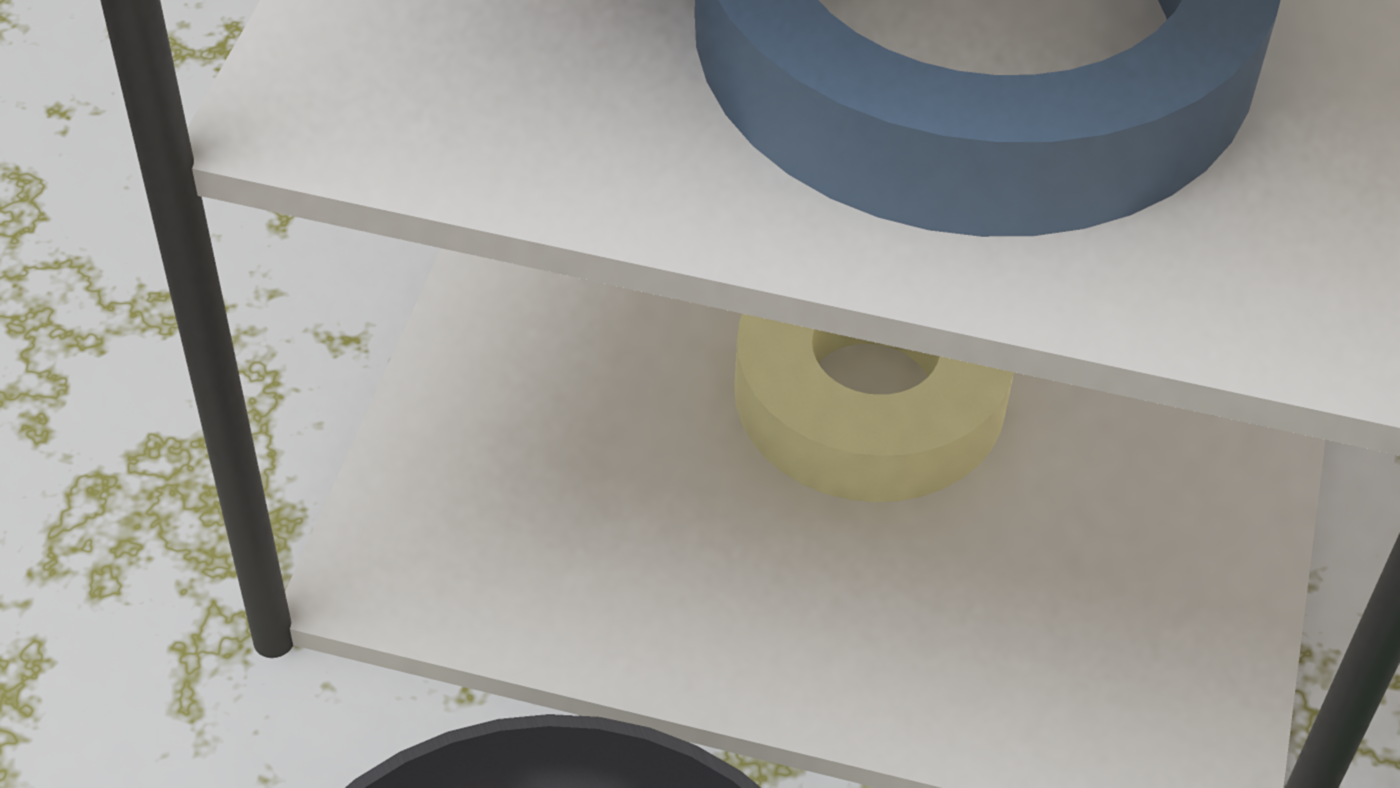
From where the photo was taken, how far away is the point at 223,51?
0.673 metres

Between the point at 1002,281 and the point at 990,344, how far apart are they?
14 millimetres

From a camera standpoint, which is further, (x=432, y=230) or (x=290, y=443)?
(x=290, y=443)

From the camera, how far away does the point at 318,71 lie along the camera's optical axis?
43.8 centimetres

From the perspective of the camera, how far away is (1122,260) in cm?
41.3

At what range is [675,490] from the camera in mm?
570

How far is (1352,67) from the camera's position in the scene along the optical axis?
445 millimetres

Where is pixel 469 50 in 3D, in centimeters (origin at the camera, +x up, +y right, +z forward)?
(6.6, -4.4, 44.3)

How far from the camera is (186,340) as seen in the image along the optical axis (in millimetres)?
455

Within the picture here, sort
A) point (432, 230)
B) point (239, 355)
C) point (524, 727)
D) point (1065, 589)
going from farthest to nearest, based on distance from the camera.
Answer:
point (239, 355) > point (1065, 589) > point (524, 727) > point (432, 230)

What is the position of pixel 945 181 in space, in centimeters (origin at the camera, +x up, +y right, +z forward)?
(3.7, 4.3, 40.6)

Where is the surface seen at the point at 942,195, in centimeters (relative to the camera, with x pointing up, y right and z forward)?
(3.5, 4.3, 40.9)

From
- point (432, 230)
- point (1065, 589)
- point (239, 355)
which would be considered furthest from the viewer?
point (239, 355)

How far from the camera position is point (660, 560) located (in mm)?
557

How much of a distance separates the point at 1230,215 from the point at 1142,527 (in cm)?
16.0

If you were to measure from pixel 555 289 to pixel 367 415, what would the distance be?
2.46 inches

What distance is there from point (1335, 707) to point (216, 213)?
0.333 metres

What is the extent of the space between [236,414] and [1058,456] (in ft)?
0.697

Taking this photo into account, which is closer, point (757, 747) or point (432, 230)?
point (432, 230)

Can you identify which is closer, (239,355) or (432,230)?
(432,230)

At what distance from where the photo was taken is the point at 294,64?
0.439 meters

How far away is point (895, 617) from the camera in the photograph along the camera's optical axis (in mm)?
548
